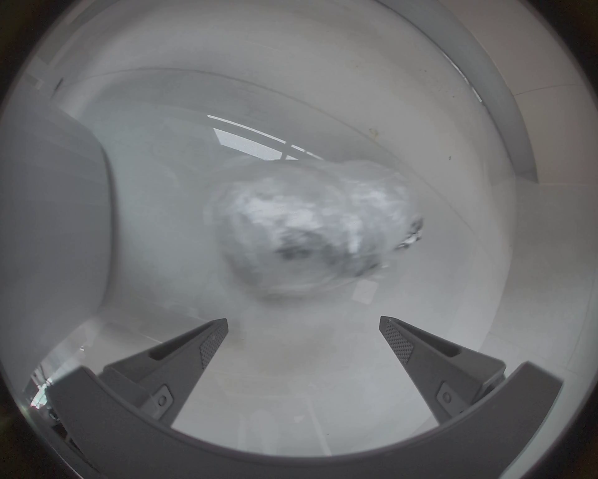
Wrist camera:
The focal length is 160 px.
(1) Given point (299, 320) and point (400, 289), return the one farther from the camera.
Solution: Point (400, 289), by depth.
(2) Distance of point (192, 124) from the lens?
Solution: Point (192, 124) sits about 8.6 cm away.
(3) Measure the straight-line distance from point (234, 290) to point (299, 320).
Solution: 5.7 cm or so.
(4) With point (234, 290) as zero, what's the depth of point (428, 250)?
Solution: Point (428, 250) sits 4.4 cm further back.
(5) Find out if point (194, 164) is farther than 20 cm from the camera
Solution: No
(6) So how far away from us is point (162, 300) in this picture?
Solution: 9.5 cm or so.
